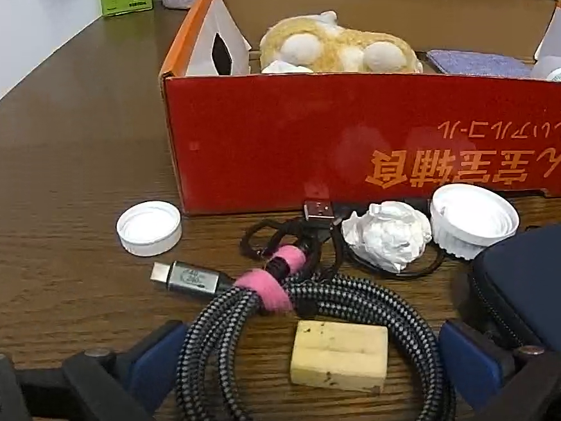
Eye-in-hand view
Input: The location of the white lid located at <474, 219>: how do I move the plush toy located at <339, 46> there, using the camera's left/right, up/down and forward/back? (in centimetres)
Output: right by 5.4, down by 10.6 and back by 8.6
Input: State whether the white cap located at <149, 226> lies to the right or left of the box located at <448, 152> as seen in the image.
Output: left
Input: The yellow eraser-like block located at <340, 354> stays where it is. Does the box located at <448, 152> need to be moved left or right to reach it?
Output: left
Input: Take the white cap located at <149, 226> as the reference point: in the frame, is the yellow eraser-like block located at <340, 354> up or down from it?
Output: down
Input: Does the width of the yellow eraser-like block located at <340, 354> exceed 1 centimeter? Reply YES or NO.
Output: YES.
